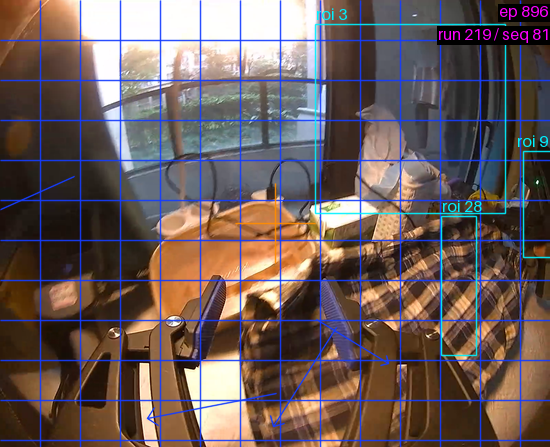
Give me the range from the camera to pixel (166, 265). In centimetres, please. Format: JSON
{"estimate_cm": 19.4}
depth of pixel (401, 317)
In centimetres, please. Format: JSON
{"estimate_cm": 18.0}
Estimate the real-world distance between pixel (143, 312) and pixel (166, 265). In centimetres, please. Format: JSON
{"estimate_cm": 8.0}
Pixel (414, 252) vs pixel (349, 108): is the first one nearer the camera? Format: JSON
{"estimate": true}
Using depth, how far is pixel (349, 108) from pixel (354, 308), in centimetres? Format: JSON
{"estimate_cm": 33.8}
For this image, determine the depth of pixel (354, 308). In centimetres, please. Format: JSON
{"estimate_cm": 8.6}
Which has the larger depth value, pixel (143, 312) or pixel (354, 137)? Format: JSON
{"estimate": "pixel (354, 137)"}
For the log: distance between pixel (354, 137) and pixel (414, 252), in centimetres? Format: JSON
{"estimate_cm": 21.7}
